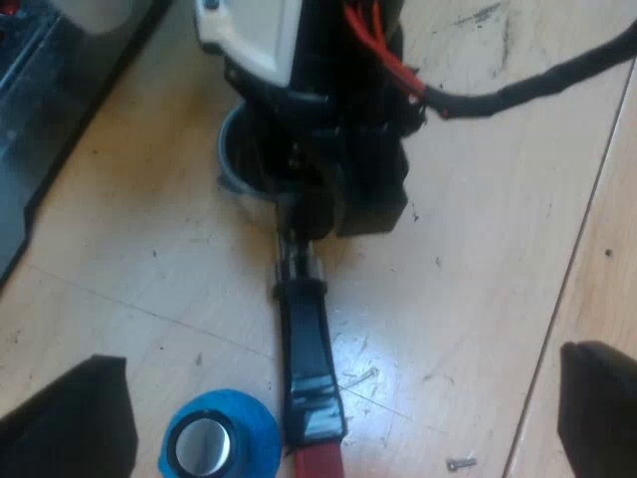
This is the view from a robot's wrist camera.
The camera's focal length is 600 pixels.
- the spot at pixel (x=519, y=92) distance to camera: 34 centimeters
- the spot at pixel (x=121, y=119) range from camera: 31 centimeters
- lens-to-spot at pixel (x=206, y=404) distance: 26 centimeters
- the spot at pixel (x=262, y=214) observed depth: 30 centimeters
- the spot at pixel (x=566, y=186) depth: 32 centimeters
